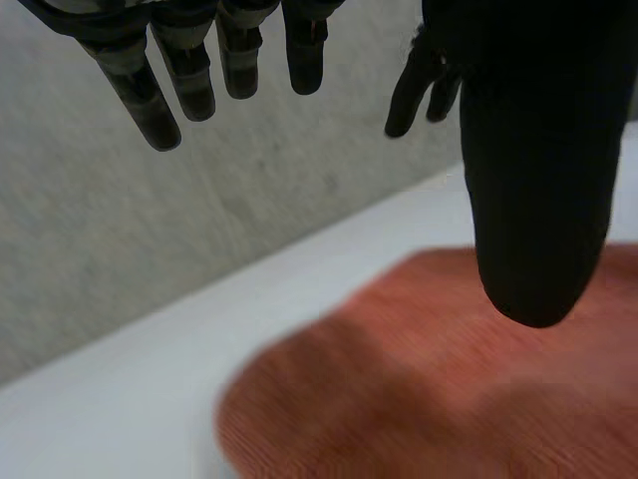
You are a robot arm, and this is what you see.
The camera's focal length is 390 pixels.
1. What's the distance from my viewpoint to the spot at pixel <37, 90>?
About 52.7cm.
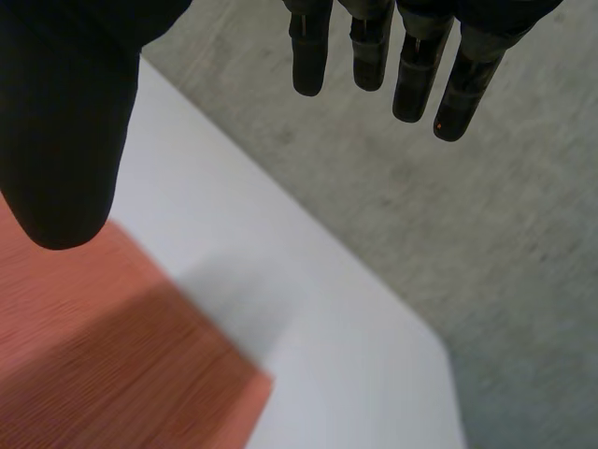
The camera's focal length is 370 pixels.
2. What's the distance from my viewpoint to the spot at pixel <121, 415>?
About 19.4cm.
